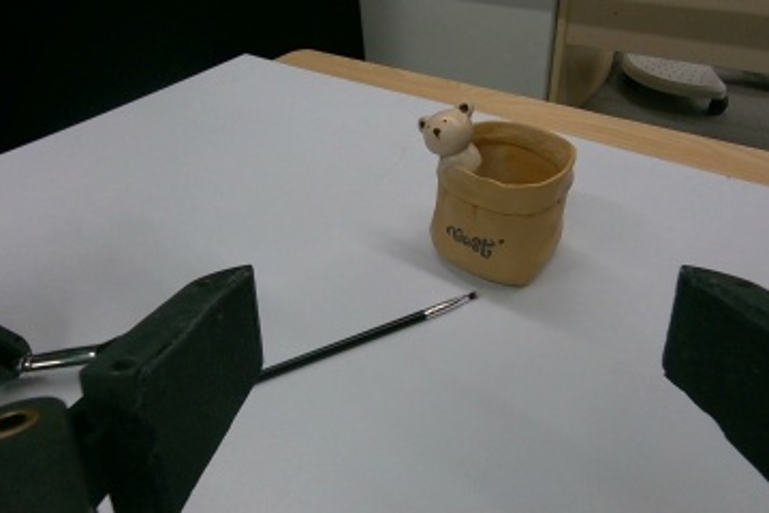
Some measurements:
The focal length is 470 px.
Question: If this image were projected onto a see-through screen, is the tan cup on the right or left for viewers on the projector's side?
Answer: Right

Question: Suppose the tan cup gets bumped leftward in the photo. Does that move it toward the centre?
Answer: Yes

